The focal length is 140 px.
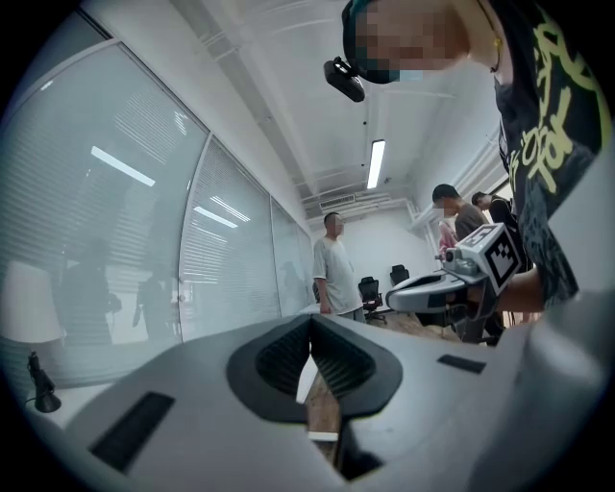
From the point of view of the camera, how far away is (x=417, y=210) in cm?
332.8

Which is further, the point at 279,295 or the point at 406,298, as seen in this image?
the point at 279,295

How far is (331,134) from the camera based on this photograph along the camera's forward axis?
7.267 feet

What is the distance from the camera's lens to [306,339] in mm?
94

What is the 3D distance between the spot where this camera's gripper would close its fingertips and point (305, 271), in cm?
223.7

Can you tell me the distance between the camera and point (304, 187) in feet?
11.212

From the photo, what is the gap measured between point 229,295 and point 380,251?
346.6 centimetres

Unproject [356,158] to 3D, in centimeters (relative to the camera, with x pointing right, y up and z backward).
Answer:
(98.8, 179.2, -276.5)

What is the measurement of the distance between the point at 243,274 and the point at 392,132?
3287mm

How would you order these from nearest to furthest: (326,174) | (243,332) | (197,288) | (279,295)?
(243,332) < (197,288) < (279,295) < (326,174)

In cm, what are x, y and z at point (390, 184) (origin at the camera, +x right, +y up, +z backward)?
(222.0, 158.0, -357.4)

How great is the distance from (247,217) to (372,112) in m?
2.525

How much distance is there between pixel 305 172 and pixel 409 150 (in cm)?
239.6

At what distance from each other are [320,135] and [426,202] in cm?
293.8

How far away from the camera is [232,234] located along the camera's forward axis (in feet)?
3.270

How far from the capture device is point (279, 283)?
1472 millimetres

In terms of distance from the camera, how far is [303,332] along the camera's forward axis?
0.094m

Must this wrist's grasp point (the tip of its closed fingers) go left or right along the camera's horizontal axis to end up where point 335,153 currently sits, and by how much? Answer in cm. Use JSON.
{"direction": "right", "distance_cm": 49.8}

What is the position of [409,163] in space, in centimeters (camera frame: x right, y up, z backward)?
(242.2, 190.7, -287.4)

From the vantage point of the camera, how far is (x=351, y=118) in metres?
1.933

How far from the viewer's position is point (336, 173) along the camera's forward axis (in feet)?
10.251

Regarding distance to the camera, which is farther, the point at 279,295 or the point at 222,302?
the point at 279,295

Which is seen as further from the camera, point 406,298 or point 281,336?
point 406,298

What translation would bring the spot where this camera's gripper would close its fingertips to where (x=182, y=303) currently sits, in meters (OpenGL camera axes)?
(-0.644, -0.252, -0.432)

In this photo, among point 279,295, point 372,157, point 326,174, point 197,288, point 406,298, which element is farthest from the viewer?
point 326,174

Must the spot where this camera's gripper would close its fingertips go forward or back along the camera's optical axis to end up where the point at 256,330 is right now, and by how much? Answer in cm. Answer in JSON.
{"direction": "back", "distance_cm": 3.4}

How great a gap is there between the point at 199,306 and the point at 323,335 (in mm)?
869
